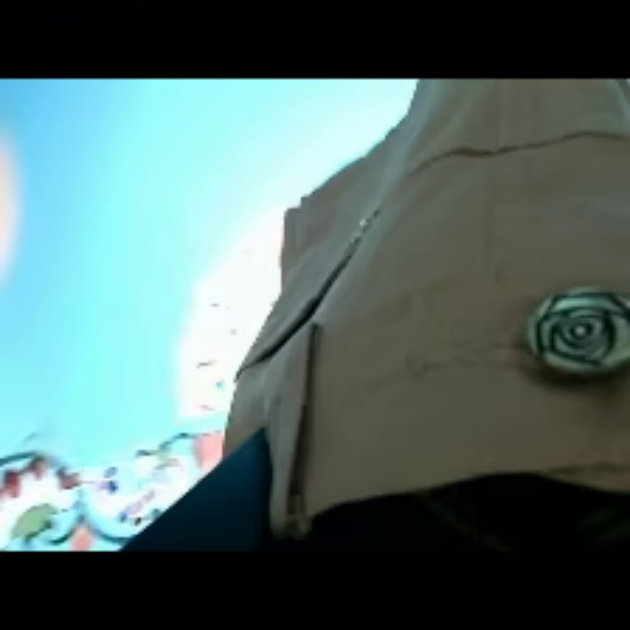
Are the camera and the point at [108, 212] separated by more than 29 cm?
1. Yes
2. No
1
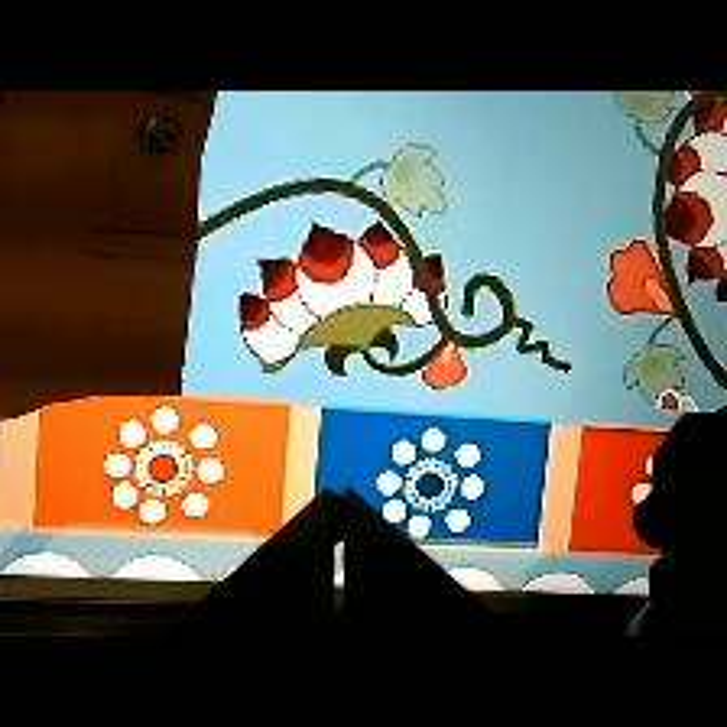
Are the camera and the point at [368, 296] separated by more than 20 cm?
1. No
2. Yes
2
